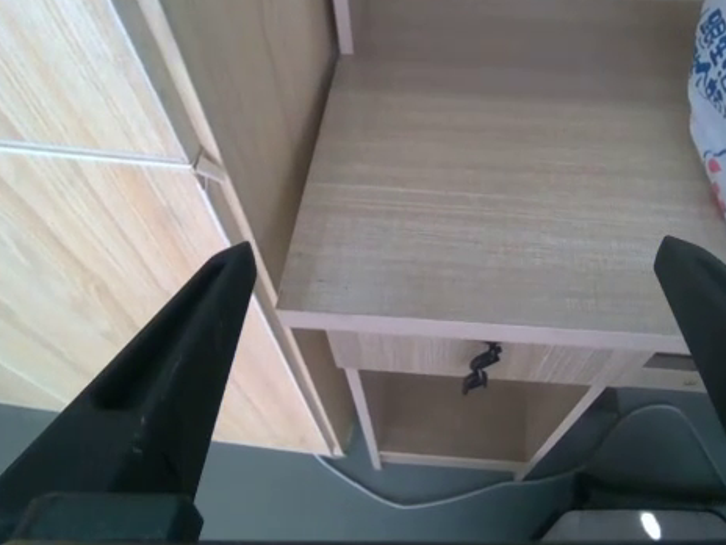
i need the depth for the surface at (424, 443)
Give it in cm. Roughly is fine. 89
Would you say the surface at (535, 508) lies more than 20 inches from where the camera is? Yep.
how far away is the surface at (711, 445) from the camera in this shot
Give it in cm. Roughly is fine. 96
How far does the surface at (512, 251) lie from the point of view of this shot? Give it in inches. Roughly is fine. 16
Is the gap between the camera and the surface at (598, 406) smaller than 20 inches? Nope.
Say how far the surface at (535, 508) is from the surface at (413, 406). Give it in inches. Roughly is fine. 12
